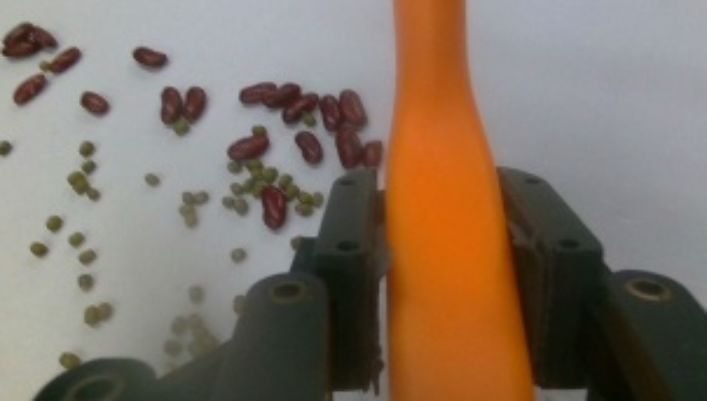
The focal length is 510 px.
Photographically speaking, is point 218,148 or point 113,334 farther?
point 218,148

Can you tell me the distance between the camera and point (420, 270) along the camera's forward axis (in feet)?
0.266

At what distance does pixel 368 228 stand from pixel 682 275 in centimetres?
11.3

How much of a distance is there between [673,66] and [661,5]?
0.031 meters

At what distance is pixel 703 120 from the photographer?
164 millimetres

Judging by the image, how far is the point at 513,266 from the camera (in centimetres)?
8.3

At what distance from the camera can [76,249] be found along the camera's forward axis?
0.596 feet

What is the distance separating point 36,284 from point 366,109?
0.127 metres

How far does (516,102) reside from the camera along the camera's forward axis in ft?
0.588

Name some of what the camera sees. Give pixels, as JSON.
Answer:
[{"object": "handle", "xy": [438, 134]}]

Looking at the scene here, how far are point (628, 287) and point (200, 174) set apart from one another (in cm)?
15.3

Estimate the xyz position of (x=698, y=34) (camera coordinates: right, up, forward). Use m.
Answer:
(0.130, 0.062, 0.179)

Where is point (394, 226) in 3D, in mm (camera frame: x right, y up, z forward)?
(7, -4, 87)

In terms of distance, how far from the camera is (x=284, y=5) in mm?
220

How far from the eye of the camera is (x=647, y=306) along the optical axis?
0.206 feet

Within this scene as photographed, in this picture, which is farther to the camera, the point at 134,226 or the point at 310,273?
the point at 134,226

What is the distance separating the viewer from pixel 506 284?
0.080 metres
